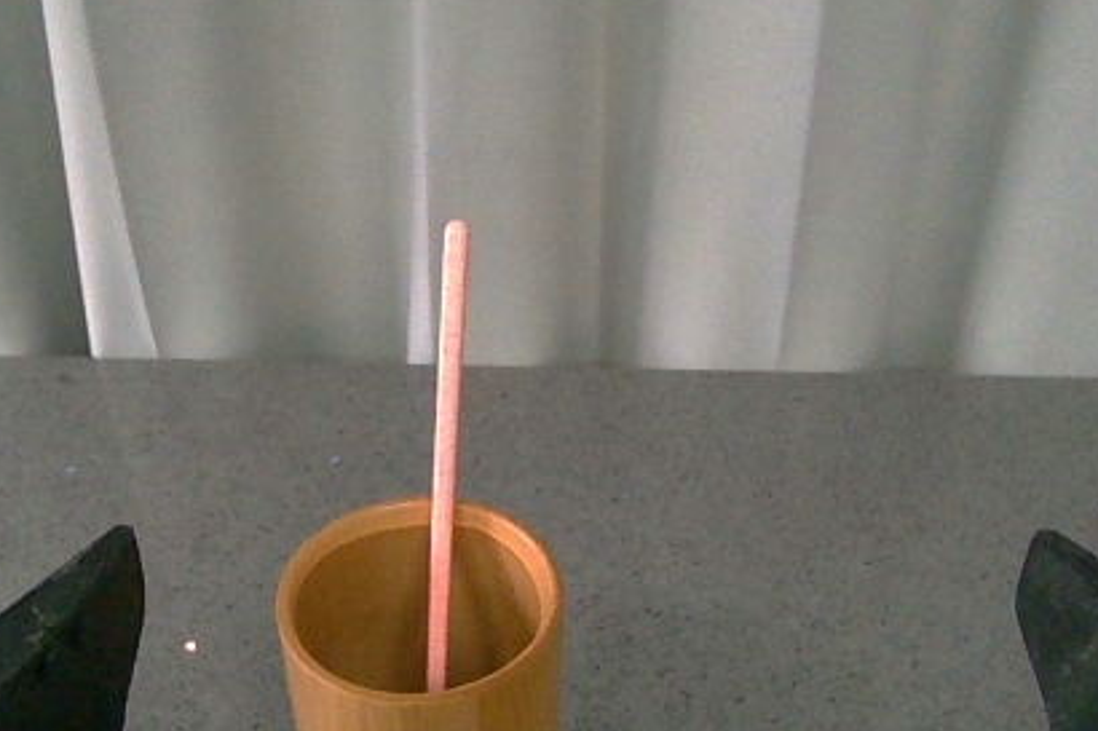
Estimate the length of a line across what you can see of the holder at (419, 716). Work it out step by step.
True size ≈ 7.5 cm
Opposite edges: (298, 722), (558, 722)
Size in the image = 558 − 298 = 260 px
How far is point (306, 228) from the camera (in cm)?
65.9
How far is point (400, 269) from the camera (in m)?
0.664
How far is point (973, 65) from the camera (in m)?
0.575
